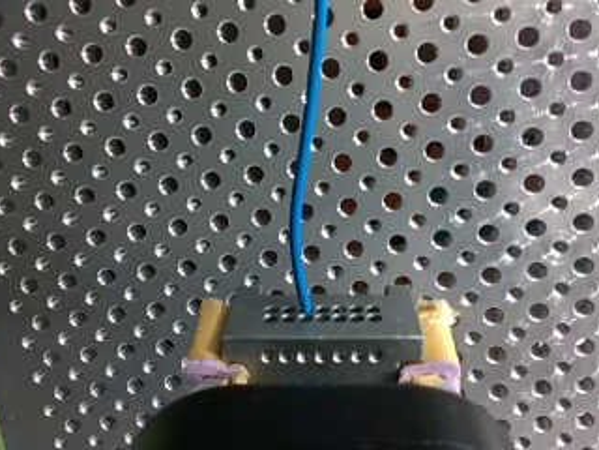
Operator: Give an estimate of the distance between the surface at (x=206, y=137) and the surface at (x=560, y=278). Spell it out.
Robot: Seventeen centimetres
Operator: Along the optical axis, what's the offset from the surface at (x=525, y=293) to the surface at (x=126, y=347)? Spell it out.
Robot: Four centimetres
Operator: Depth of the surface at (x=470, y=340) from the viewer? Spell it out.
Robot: Twenty-six centimetres
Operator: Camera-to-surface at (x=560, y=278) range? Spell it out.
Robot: Twenty-four centimetres
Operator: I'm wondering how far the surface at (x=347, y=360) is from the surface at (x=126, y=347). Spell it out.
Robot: Nineteen centimetres
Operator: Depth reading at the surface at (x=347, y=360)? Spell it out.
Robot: Twelve centimetres
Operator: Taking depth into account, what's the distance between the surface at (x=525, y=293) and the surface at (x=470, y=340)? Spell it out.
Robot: Three centimetres
